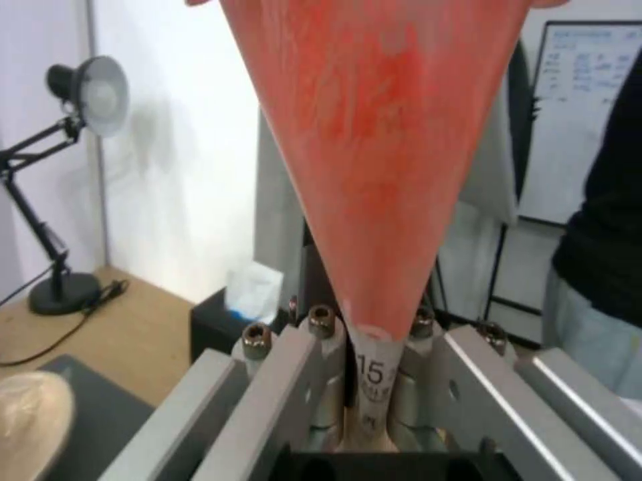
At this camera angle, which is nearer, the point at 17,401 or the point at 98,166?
the point at 17,401

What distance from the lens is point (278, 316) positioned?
666 millimetres

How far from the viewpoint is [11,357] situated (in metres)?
0.620

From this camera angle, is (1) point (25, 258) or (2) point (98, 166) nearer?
(2) point (98, 166)

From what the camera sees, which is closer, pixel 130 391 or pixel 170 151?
pixel 130 391

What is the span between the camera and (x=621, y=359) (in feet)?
2.638

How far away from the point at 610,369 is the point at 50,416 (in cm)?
119.8

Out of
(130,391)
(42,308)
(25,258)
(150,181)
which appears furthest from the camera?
(25,258)

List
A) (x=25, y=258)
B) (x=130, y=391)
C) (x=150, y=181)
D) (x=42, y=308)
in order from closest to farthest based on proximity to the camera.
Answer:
(x=130, y=391), (x=42, y=308), (x=150, y=181), (x=25, y=258)

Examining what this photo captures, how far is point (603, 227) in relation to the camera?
32.73 inches

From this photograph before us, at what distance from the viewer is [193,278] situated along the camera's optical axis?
2.785 feet

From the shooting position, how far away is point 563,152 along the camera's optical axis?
2.094m

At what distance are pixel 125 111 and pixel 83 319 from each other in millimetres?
373

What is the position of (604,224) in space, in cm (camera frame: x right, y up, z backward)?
(73.2, 3.3, -82.6)

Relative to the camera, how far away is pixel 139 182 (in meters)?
0.869

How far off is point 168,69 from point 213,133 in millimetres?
171

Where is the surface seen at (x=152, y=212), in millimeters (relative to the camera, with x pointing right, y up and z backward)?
(-461, 58, -868)

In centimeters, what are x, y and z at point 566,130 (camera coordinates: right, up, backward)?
(157.9, 53.9, -206.1)

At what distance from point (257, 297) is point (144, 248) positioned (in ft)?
1.455

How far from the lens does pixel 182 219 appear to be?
2.718ft

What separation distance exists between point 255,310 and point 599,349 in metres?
0.883

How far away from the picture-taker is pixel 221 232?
0.784m

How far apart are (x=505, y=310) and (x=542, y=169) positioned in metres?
0.870
